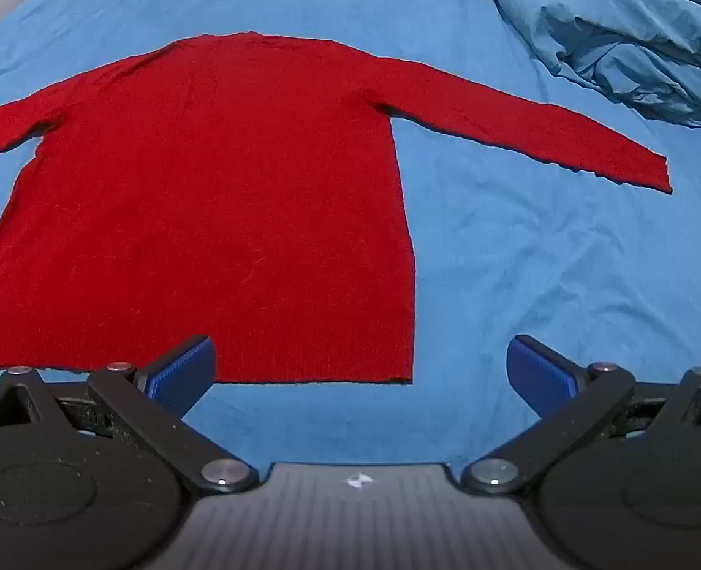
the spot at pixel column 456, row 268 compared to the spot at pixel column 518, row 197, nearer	The spot at pixel column 456, row 268.
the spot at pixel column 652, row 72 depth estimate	0.574 m.
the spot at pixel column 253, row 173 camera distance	0.442 m.
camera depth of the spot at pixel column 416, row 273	0.401 m.
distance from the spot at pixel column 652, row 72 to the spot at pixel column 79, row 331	0.868 m.
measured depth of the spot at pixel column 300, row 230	0.403 m.
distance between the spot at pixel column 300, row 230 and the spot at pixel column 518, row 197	0.248 m.
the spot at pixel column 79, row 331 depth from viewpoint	0.316 m.
